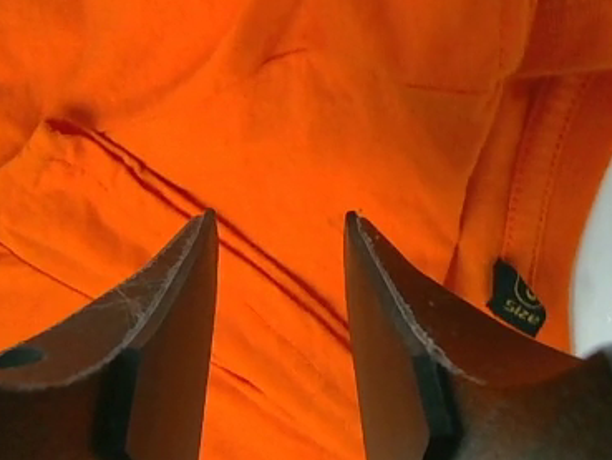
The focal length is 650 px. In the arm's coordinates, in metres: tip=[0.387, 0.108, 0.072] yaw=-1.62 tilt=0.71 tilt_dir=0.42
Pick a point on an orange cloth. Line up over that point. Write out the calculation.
Orange cloth: at (9, 95)
Spot straight below the gripper: (329, 185)
Offset right in the image ≈ -0.121 m
Offset up in the image ≈ 0.018 m
Image right, in the arm's axes = (cos(yaw), sin(yaw)) = (cos(-1.62), sin(-1.62)) = (-0.049, -0.999)
Image up, in the arm's axes = (-sin(yaw), cos(yaw)) = (0.999, -0.049)
Move = offset right × image right + offset up × image up = -0.121 × (-0.049, -0.999) + 0.018 × (0.999, -0.049) = (0.024, 0.120) m
Target = tip + move = (0.387, 0.108) + (0.024, 0.120) = (0.411, 0.228) m
Length of the move = √(0.024² + 0.120²) = 0.122 m
Lined up before the move (within 0.02 m)? 0.122 ≥ 0.02, so no
